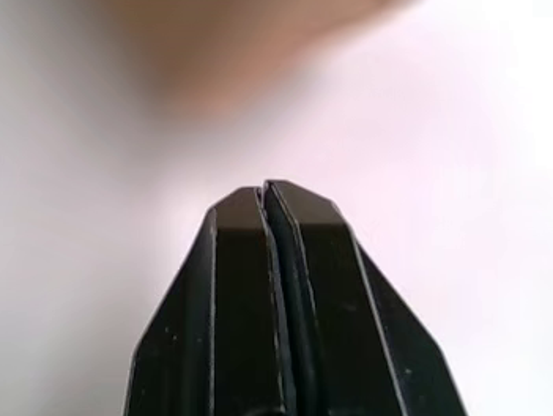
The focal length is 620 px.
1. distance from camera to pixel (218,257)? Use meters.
approximately 0.072 m
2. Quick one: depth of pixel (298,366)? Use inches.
approximately 2.5 in
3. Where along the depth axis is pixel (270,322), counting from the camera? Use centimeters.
approximately 6.6 cm
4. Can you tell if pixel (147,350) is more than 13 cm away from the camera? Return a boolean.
false
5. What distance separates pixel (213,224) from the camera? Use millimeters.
approximately 78 mm
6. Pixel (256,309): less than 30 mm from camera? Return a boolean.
false
